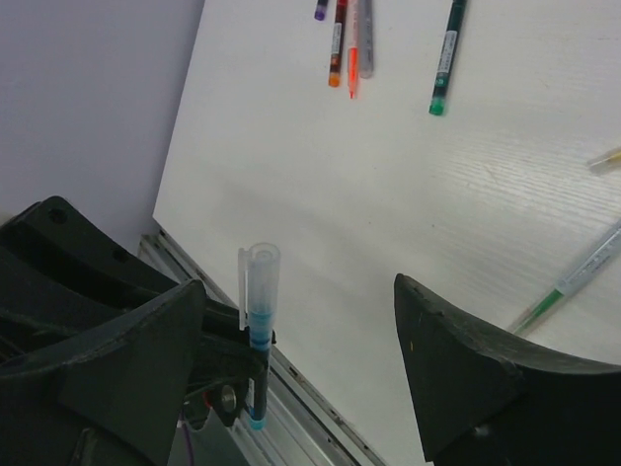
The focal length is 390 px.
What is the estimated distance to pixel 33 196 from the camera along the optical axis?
1.868ft

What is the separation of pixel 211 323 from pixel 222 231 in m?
0.338

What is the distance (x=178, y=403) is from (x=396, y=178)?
241mm

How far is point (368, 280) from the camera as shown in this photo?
322 mm

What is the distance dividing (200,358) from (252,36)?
442 millimetres

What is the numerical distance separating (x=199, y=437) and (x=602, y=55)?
0.551 meters

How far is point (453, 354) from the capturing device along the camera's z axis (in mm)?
88

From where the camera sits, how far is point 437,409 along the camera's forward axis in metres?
0.099

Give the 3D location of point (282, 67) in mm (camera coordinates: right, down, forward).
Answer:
(-31, -185, 437)

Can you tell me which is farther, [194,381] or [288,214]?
[288,214]

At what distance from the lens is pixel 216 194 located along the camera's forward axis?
20.49 inches

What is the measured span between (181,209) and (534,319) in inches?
19.89

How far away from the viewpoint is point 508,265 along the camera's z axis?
242 millimetres

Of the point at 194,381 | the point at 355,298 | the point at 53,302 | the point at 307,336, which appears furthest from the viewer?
the point at 307,336

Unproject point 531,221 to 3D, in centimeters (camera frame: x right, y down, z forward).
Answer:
(13.4, -0.7, 23.4)

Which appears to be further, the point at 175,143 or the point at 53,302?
the point at 175,143

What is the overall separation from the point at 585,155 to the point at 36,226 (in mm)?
281

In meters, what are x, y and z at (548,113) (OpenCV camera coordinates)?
(0.143, -0.072, 0.233)

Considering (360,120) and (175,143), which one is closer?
(360,120)

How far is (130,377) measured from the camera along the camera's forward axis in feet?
0.290

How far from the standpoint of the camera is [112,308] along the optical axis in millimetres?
168

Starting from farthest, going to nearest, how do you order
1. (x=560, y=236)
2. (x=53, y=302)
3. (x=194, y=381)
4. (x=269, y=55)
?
(x=269, y=55), (x=560, y=236), (x=194, y=381), (x=53, y=302)

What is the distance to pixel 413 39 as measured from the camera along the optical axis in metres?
0.310
